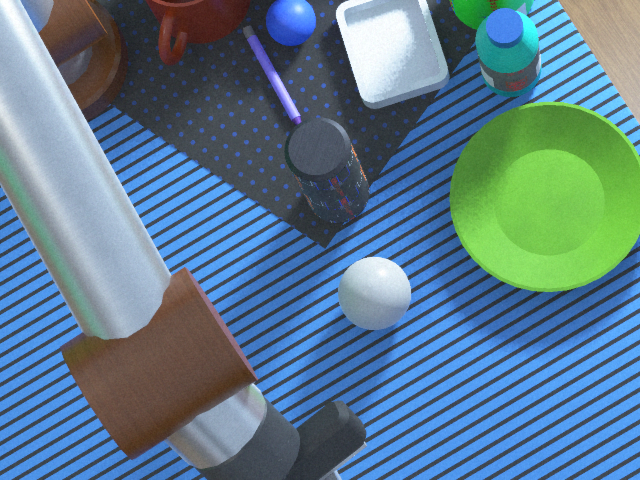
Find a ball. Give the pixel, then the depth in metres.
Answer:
(374, 293), 1.696 metres

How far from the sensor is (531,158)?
5.787ft

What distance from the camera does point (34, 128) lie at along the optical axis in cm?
132.7

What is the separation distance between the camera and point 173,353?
1.332 m

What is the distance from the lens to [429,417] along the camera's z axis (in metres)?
1.725

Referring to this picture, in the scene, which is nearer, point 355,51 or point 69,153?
point 69,153

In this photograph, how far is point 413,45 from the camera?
180.4 centimetres

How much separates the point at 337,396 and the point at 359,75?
275 millimetres

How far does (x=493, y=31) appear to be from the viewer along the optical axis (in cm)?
169.0

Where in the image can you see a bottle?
[508,52]

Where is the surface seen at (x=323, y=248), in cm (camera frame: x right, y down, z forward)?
(0.3, 0.7, 177.4)

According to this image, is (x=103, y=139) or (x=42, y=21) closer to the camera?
(x=42, y=21)

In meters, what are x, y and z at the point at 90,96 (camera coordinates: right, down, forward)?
(-0.196, -0.123, 1.800)

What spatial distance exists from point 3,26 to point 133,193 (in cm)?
49.4

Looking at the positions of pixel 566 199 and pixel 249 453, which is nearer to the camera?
pixel 249 453

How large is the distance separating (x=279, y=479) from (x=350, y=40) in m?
0.519

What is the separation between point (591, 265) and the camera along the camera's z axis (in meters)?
1.721

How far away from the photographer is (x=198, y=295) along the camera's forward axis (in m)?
1.339

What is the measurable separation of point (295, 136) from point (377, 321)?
16.9 centimetres
